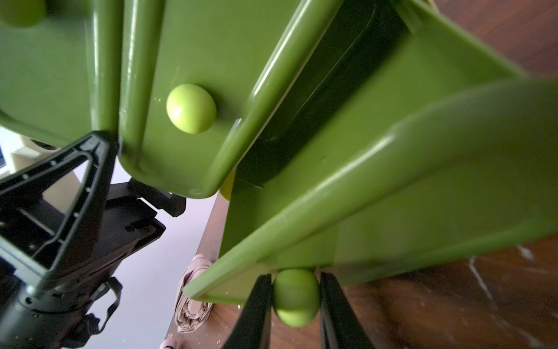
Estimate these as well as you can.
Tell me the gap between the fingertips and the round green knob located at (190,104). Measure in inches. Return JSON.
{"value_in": 4}

